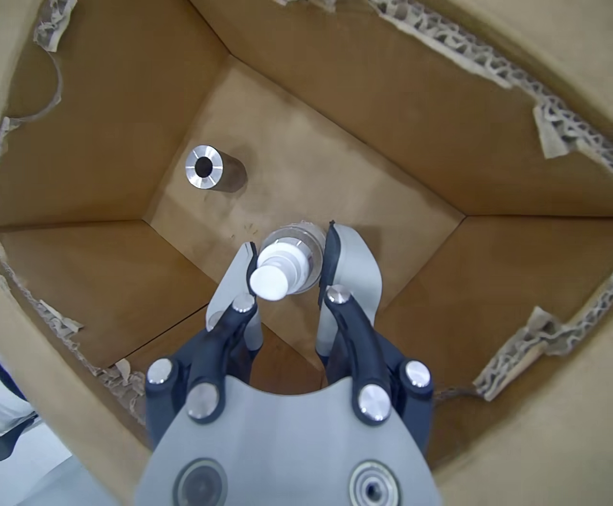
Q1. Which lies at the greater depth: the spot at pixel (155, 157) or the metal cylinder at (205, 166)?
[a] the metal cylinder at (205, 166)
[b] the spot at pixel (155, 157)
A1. b

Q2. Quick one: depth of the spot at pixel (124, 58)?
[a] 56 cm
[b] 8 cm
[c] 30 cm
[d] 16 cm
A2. d

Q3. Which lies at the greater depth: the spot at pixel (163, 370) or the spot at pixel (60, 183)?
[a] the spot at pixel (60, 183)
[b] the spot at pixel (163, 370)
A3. a

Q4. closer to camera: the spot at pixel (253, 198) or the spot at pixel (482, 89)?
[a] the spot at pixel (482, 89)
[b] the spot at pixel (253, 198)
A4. a

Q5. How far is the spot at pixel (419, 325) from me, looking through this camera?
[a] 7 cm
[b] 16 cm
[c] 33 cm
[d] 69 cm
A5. b

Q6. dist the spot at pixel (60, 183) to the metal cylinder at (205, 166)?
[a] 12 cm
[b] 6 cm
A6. a

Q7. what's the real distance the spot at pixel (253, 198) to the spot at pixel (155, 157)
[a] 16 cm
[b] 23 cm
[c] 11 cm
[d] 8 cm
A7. c

